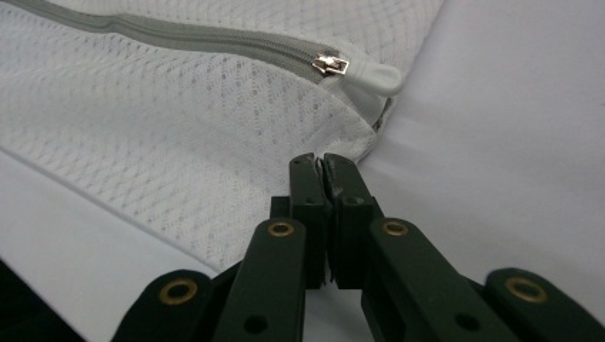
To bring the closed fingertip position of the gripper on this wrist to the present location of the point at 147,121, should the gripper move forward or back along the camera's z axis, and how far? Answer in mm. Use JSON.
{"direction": "forward", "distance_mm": 22}

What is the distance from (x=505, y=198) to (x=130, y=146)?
14.4 cm

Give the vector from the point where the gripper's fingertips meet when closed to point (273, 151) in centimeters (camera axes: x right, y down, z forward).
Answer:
(-1.9, -1.3, 0.0)

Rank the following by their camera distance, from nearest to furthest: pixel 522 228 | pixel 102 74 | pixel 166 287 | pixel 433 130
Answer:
1. pixel 166 287
2. pixel 522 228
3. pixel 433 130
4. pixel 102 74

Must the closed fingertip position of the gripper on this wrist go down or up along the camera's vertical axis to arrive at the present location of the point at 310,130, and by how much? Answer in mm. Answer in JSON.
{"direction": "up", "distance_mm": 21}

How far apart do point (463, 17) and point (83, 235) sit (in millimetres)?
188

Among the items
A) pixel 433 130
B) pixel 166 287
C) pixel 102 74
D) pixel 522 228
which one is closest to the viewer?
pixel 166 287

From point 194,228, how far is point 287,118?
0.165 ft

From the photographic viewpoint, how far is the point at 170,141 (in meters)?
0.127

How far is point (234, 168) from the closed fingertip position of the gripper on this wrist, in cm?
3.4

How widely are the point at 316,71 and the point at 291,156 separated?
36 millimetres

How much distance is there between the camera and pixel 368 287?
7.2 cm

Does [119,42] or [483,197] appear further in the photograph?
[119,42]

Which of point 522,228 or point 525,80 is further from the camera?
point 525,80

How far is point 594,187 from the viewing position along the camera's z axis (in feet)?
0.327

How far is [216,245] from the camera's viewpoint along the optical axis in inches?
3.90

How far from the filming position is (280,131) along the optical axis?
0.375 ft

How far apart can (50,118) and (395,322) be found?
17.2 cm

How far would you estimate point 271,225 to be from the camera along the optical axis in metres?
0.071

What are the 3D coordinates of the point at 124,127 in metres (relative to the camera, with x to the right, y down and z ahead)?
(-0.078, -0.019, 0.136)

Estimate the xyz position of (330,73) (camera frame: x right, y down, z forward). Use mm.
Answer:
(11, -37, 118)

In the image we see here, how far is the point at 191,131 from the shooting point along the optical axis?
126 millimetres

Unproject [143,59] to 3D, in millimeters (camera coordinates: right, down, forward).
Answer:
(-80, -57, 156)

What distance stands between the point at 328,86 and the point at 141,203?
8.1 centimetres

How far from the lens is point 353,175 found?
3.38 inches

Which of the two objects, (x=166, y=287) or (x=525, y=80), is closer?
(x=166, y=287)

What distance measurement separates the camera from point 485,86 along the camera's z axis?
0.126 metres
